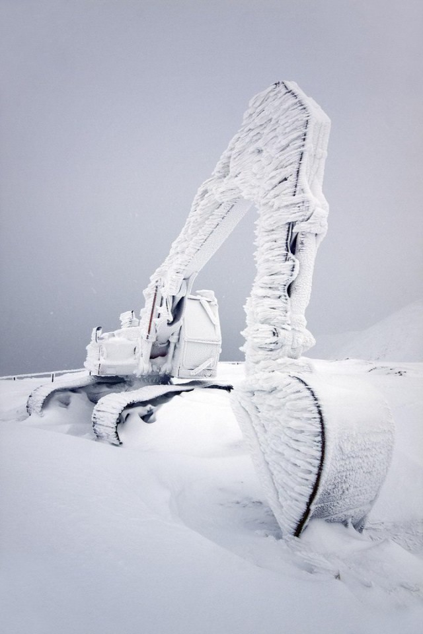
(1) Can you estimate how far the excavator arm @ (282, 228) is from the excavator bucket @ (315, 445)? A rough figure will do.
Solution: ~2.2 m.
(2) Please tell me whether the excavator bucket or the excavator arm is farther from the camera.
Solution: The excavator arm.
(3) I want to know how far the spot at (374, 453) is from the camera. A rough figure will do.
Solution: ~3.2 m.
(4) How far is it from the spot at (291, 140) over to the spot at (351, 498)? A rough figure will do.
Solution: ~3.5 m.
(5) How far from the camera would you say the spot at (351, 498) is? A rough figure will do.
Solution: ~3.2 m.
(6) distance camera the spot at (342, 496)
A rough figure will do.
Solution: ~3.1 m.
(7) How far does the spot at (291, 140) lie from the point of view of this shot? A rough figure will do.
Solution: ~4.2 m.
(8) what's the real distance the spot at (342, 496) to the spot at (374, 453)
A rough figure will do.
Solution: ~0.4 m.
